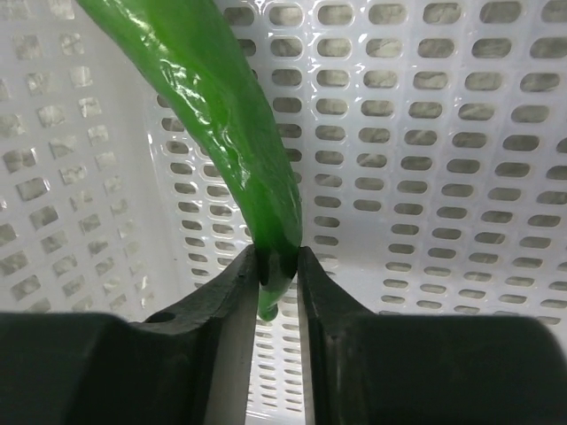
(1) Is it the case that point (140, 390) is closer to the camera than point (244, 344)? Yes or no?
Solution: Yes
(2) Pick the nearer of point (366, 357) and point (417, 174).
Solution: Point (366, 357)
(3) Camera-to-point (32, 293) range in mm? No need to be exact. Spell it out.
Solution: One hundred twenty-one millimetres
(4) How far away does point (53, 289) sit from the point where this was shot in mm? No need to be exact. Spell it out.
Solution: One hundred twenty-seven millimetres
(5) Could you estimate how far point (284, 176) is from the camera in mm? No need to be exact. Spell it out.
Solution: One hundred sixteen millimetres
